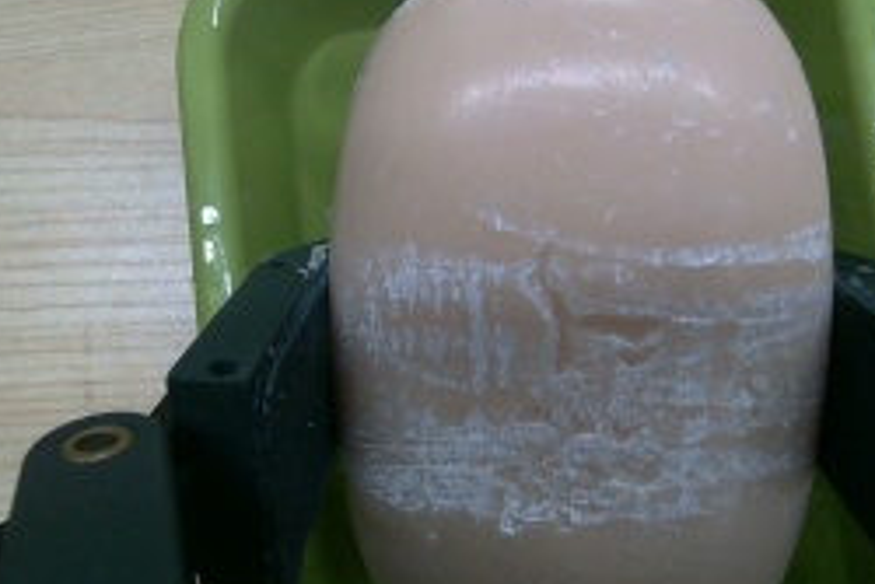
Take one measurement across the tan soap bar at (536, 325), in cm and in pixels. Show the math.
Actual size ≈ 4.9 cm
Edges: (334, 325), (827, 325)
Size in pixels = 827 - 334 = 493 px
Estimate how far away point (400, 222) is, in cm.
6.9
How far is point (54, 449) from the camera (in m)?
0.07
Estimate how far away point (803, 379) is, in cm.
7.3
